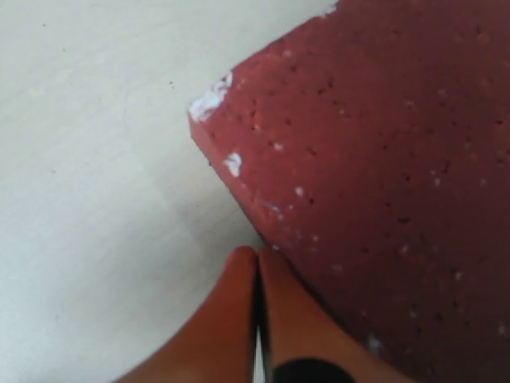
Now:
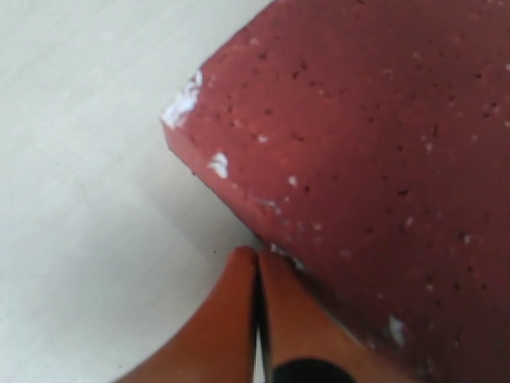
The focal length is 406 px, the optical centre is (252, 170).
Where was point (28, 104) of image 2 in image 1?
[235, 3]
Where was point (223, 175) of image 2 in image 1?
moved
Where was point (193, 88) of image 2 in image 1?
moved
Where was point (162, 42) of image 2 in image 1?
out of view
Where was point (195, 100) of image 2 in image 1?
moved
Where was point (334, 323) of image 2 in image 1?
on the gripper
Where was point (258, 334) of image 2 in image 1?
on the gripper
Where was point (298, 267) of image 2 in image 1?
moved
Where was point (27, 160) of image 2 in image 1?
[231, 51]
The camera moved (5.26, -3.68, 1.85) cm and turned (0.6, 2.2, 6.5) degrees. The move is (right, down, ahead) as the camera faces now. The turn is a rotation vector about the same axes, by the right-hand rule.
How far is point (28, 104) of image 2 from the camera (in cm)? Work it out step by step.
In image 1: (235, 3)
Lens distortion: small
Corrected for the turn = (235, 3) rotated by (-0.6, -2.2, -6.5) degrees = (201, 11)
Shift in x = 201 - 28 = 173 px
Pixels from centre = 201 - 252 = -51 px
Depth = (focal length * move right - pixels from centre * move ahead) / shift = (406 * 5.26 - (-51) * 1.85) / 173 = (2135.56 - (-94.35)) / 173 = 2229.91 / 173 = 12.9 cm
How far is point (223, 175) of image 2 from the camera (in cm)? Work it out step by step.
In image 1: it moved, so can't triangulate
Depth ~ 9.4 cm
